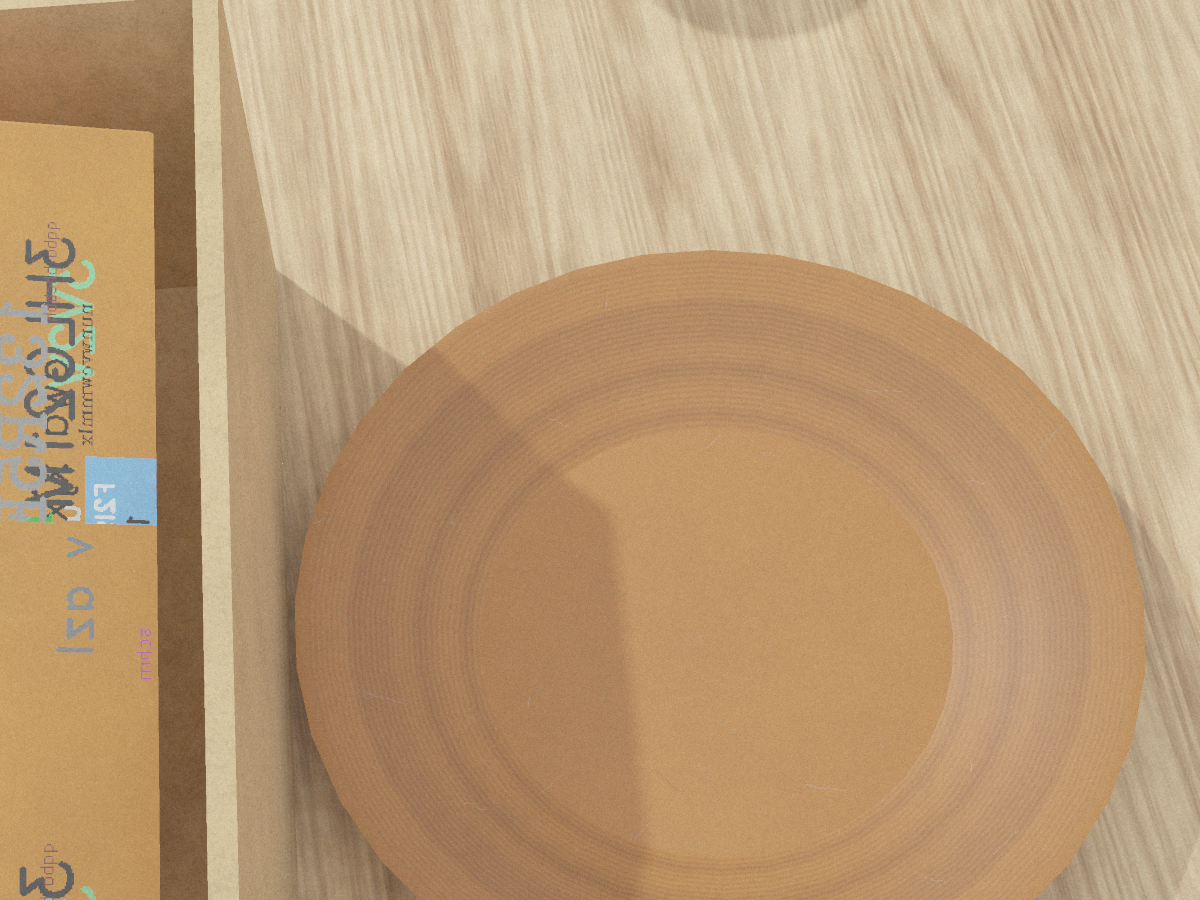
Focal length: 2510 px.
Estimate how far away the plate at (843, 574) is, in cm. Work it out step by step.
Real span ≈ 20.2 cm
Edges: (299, 574), (1137, 574)
Span in the image = 1137 - 299 = 838 px
Distance = focal length × real span / span in the image = 2510 × 20.2 / 838 = 60.5 cm
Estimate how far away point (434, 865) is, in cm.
57.2
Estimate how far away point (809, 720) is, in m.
0.605
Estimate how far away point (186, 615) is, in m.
0.620
